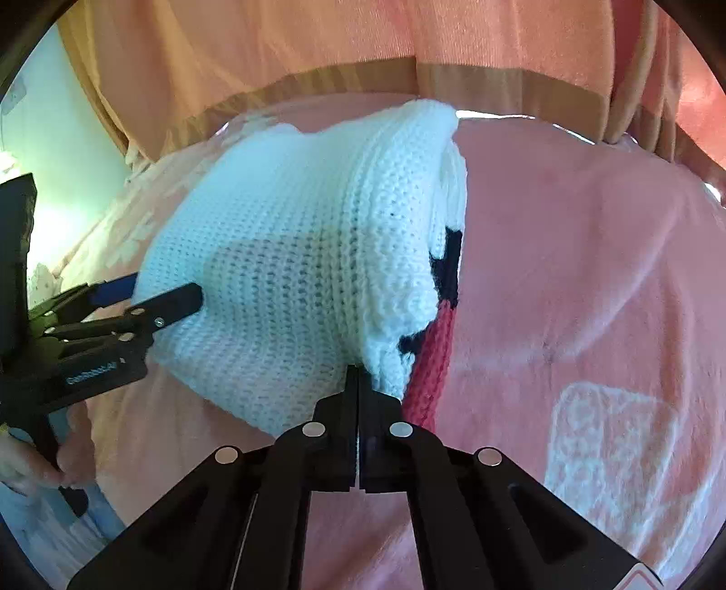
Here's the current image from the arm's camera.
How far does the camera sit from point 313,347, in mm? Reply in plain English.
Point 313,347 sits about 118 mm away.
Checking: how far is point 223,313 from my camera right now, in mm? Reply in plain English.
130 mm from the camera.
Guess how far point 509,165 is from the lens. [mm] Reply in plain English.
220 mm from the camera.
Find the depth of point 181,471. [mm] Reply in plain English.
122 mm.
